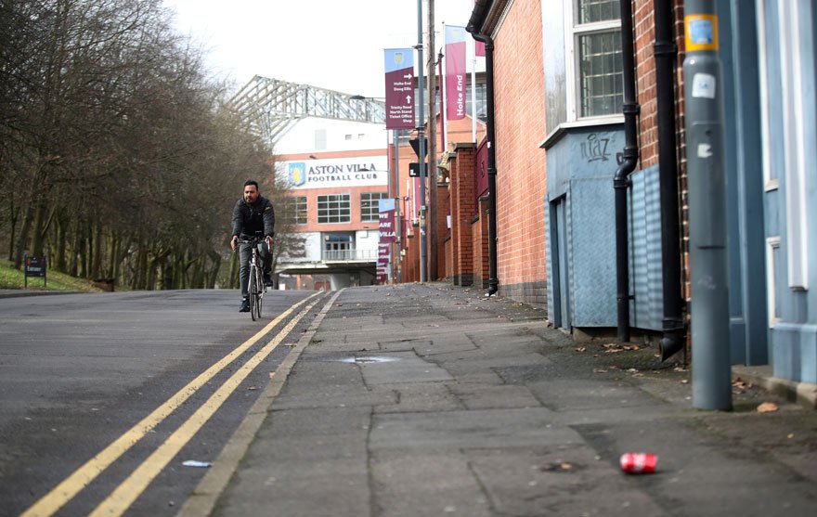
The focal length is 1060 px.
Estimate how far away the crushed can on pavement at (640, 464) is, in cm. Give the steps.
Opposite edges: (619, 463), (657, 463)
Actual span ≈ 15.8 cm
Apparent span = 657 - 619 = 38 px
Depth = focal length * actual span / apparent span = 1060 * 15.8 / 38 = 440.7 cm
